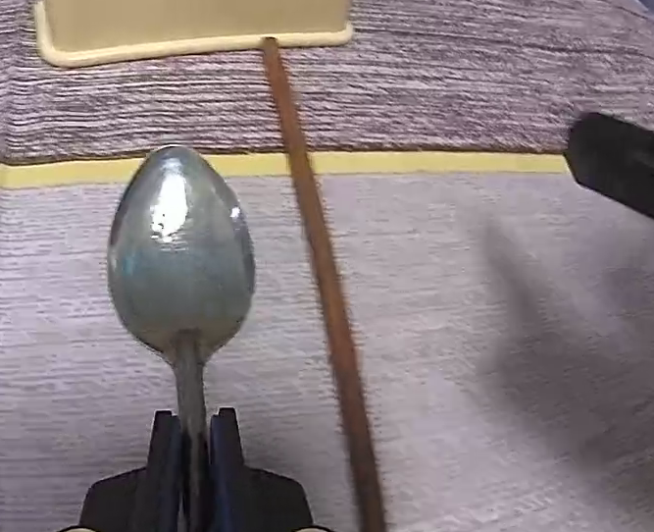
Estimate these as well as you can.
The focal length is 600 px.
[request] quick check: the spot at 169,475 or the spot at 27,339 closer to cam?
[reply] spot at 169,475
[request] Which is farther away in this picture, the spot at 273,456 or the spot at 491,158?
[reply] spot at 491,158
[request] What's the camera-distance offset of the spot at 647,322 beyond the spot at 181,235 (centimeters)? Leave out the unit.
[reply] 4.7
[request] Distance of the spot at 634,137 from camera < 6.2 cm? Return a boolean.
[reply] False
